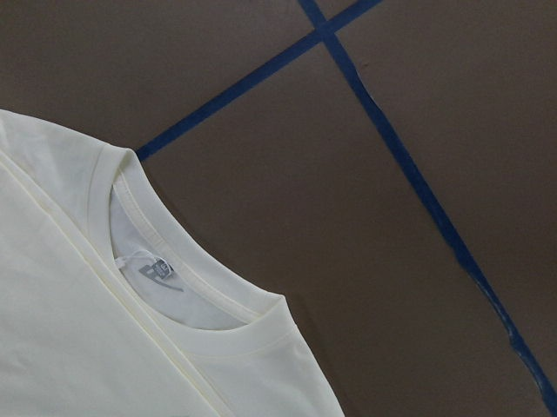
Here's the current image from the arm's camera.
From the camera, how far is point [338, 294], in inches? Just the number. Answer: 11.5
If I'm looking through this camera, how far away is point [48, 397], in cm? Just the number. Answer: 32.7
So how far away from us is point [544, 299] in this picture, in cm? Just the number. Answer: 26.8
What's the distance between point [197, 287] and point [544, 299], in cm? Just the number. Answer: 24.3
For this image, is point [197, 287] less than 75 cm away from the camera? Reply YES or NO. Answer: YES
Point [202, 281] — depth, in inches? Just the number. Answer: 12.0
